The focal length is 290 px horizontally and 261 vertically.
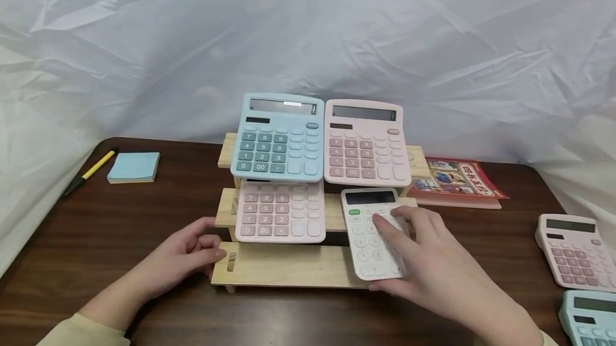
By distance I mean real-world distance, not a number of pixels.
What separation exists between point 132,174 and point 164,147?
186 mm

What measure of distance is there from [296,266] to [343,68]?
0.341 m

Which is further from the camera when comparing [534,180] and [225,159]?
[534,180]

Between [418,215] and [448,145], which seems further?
[448,145]

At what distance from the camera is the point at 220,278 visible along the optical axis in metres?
0.398

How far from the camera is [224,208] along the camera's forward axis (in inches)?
15.98

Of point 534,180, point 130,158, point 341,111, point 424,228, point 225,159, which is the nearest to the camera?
point 424,228

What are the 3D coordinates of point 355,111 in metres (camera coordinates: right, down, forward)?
(0.072, -0.103, 0.427)

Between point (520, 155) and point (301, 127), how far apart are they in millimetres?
537

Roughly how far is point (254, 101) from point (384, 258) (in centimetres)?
30.2

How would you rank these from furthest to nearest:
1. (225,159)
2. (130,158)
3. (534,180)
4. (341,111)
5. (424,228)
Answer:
1. (534,180)
2. (130,158)
3. (341,111)
4. (225,159)
5. (424,228)

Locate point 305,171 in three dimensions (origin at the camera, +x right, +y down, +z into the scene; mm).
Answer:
(-3, -2, 374)

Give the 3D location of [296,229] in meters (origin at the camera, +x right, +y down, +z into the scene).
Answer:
(-0.016, 0.083, 0.381)

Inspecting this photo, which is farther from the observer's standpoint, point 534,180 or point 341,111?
point 534,180

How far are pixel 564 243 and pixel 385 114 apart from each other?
0.434m

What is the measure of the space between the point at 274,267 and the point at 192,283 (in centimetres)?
13.3

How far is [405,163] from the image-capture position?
0.395 m

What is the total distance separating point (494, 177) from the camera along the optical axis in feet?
2.150

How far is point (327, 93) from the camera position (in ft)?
1.590

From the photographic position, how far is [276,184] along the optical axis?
0.413 m

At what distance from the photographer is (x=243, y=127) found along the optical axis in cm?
40.2

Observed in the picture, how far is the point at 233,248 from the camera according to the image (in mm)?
425

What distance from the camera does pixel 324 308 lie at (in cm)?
43.2
